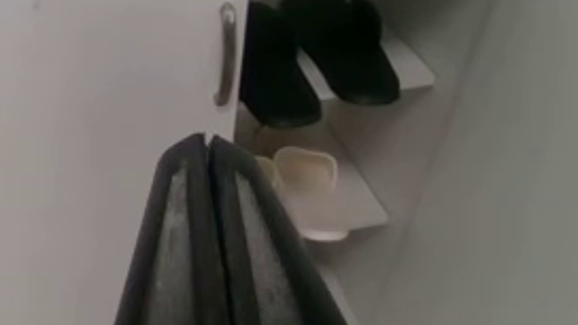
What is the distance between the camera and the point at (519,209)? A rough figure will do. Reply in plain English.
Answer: From the viewpoint of this photo, the point at (519,209) is 679 mm away.
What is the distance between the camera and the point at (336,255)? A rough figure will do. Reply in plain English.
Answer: From the viewpoint of this photo, the point at (336,255) is 1027 mm away.
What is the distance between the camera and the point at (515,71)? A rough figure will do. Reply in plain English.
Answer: From the viewpoint of this photo, the point at (515,71) is 651 mm away.
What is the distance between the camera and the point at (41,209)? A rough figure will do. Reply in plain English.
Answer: From the viewpoint of this photo, the point at (41,209) is 560 mm away.
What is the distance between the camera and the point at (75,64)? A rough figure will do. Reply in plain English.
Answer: From the viewpoint of this photo, the point at (75,64) is 485 mm away.
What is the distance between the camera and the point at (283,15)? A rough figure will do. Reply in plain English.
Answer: From the viewpoint of this photo, the point at (283,15) is 790 mm away.
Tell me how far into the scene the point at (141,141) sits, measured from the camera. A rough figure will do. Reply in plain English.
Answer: Seen from the camera, the point at (141,141) lies at a depth of 557 mm.
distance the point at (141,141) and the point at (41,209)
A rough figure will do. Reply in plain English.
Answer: Straight-line distance, the point at (141,141) to the point at (41,209): 104 mm.
